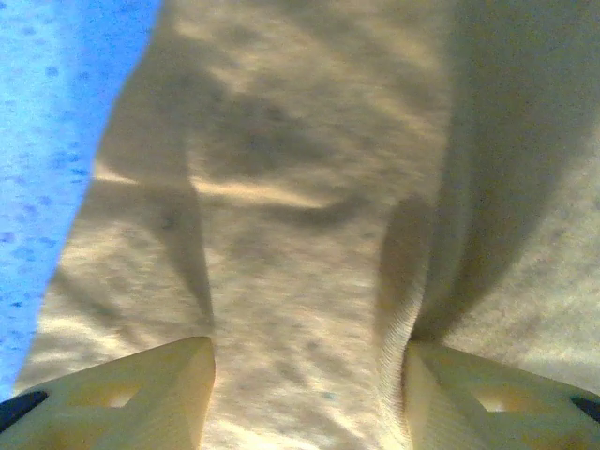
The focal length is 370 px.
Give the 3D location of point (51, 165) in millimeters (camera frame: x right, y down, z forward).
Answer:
(-59, -14, 86)

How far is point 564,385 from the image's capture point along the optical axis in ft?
0.217

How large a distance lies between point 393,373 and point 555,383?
0.035 meters

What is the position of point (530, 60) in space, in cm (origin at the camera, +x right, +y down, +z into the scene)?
(4.2, -3.0, 6.7)

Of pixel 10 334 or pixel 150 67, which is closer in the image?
pixel 150 67

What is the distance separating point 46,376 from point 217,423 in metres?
0.054

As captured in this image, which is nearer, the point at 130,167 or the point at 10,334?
the point at 130,167

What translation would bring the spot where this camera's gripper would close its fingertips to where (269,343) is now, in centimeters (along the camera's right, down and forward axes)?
(-0.9, -0.4, 0.1)

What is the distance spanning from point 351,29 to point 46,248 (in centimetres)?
9.0

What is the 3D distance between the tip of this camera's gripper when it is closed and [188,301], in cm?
3.3

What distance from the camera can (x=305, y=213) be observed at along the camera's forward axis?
82 mm

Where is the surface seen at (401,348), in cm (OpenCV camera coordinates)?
(2.5, 3.0, 8.8)

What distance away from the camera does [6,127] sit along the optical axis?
84 millimetres

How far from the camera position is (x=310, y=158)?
7.8cm

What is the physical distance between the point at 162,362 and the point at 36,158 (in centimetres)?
5.7

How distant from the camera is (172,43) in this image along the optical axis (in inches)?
2.89

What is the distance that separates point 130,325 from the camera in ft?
0.322

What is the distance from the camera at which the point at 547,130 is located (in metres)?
0.070

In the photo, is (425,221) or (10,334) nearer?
(425,221)

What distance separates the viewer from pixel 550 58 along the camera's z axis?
0.066 metres

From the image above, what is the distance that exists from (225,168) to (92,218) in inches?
1.46

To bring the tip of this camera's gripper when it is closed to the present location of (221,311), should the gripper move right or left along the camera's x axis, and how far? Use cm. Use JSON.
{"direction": "left", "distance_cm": 2.1}

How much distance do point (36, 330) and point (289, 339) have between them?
73 mm

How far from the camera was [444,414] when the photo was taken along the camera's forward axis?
65 millimetres
